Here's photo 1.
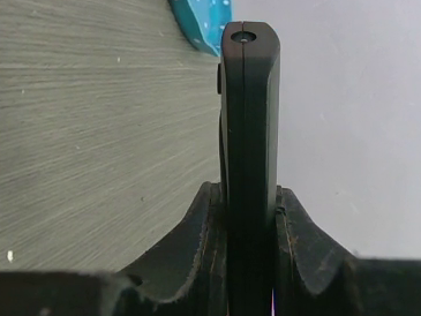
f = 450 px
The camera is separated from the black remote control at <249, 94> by 0.093 m.
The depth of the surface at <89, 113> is 0.305 m.
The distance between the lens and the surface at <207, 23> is 0.548 m.
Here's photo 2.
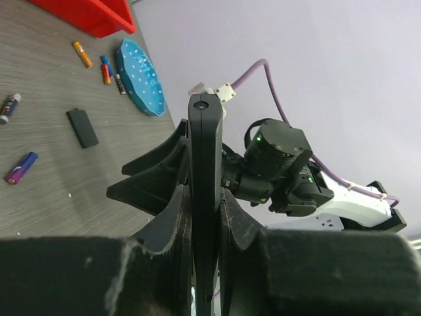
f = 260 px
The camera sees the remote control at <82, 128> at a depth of 0.380 m.
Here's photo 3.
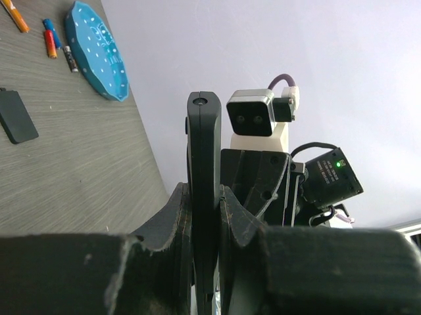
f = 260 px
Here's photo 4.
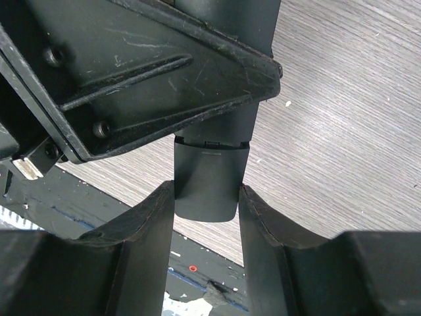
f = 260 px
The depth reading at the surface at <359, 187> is 0.247 m.
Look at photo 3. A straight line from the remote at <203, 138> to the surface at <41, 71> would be 0.363 m long.
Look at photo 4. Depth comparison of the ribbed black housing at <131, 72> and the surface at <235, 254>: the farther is the surface at <235, 254>.
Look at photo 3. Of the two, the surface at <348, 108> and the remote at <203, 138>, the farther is the surface at <348, 108>.
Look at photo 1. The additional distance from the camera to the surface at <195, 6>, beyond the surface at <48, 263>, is 0.259 m.
